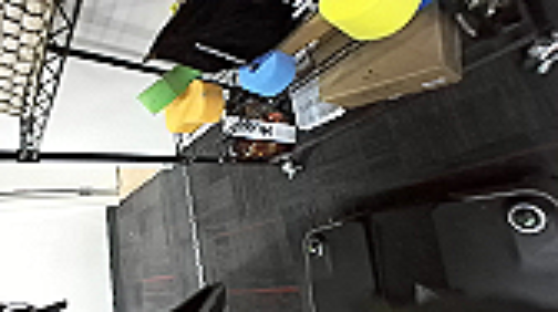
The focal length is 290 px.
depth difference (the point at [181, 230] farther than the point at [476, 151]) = 1086 mm.
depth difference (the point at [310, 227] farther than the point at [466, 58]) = 333 mm.
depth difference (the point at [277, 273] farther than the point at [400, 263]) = 540 mm.
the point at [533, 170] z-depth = 706 mm.
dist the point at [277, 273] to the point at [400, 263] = 670 mm.
